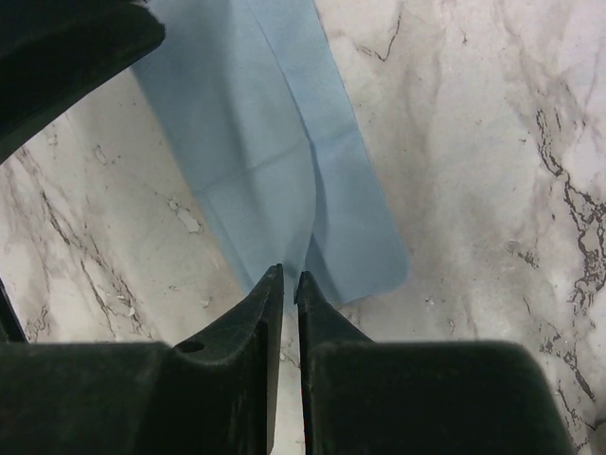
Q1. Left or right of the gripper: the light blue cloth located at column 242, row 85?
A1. left

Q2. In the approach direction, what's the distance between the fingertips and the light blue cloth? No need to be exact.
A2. 5 cm

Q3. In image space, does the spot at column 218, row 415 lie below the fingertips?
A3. yes

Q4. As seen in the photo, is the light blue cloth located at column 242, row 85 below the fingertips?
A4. no

